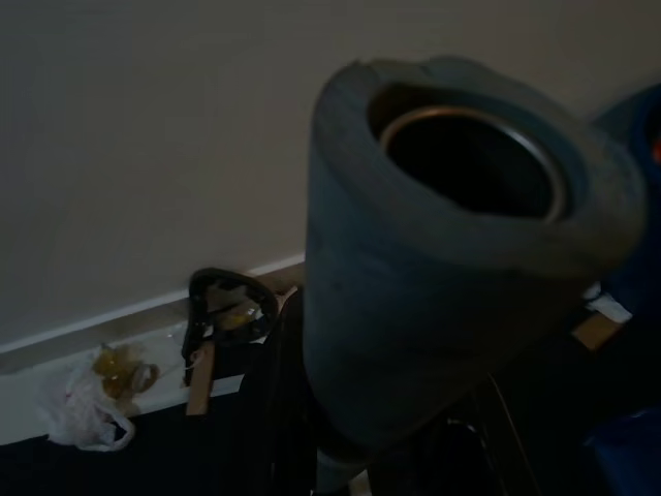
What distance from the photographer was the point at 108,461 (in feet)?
2.185

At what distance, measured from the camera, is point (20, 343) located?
2.396ft

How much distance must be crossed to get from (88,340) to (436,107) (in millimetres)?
837

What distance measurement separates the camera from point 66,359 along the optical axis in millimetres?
763

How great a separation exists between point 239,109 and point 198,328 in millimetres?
407

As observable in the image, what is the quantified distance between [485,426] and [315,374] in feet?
0.088

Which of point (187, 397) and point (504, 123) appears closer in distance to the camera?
point (504, 123)

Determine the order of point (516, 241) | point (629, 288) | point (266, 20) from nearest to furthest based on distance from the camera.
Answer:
point (516, 241) → point (266, 20) → point (629, 288)

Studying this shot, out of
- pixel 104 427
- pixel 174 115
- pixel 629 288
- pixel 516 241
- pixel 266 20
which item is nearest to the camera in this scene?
pixel 516 241

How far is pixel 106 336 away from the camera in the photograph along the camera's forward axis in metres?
0.740

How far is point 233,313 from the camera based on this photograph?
69.8cm

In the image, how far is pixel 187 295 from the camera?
68.5 cm

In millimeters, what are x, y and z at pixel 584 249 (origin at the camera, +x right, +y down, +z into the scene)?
(29, 0, 48)

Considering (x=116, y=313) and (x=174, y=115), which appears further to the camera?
(x=116, y=313)

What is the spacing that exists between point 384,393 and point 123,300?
0.715 metres

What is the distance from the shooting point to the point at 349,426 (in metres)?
0.067

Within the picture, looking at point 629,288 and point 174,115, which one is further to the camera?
point 629,288

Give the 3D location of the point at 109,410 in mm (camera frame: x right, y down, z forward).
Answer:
(-362, 266, 680)

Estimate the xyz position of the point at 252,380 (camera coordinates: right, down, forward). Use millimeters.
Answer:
(-13, 21, 66)

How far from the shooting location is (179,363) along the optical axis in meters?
0.710

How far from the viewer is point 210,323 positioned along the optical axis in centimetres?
70.2

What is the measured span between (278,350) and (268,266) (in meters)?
0.604

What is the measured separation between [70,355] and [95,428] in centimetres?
16.2
